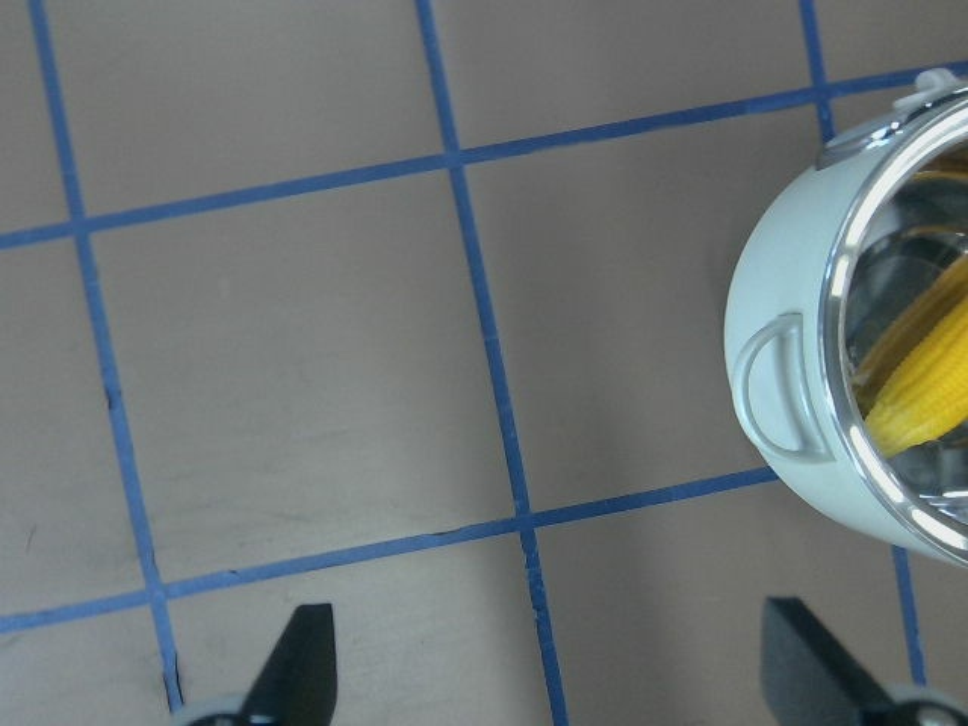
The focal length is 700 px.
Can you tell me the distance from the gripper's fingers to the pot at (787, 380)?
about 23.2 cm
